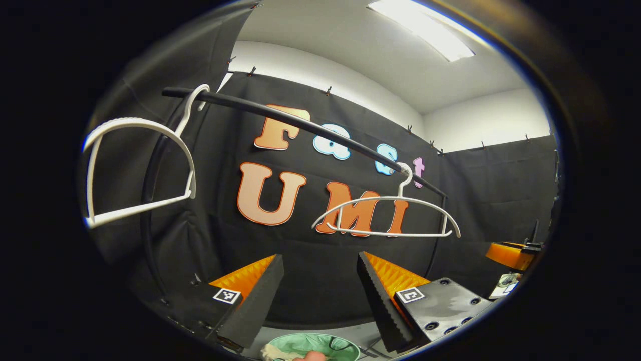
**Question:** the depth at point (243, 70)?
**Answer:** 0.735 m

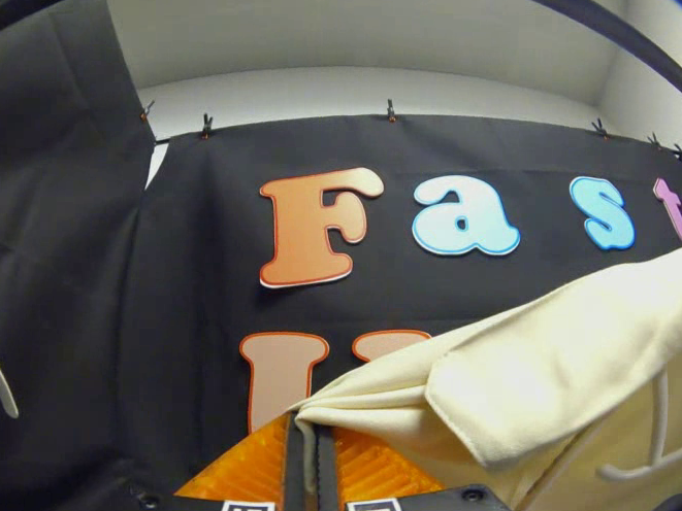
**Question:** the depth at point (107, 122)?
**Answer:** 0.587 m

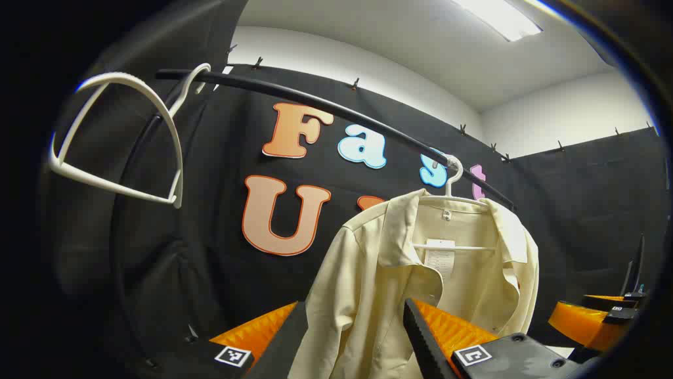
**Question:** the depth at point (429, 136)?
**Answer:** 0.967 m

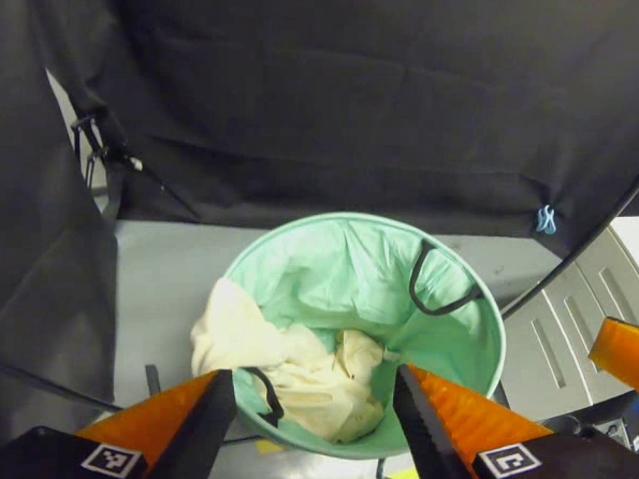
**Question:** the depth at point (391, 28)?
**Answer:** 0.525 m

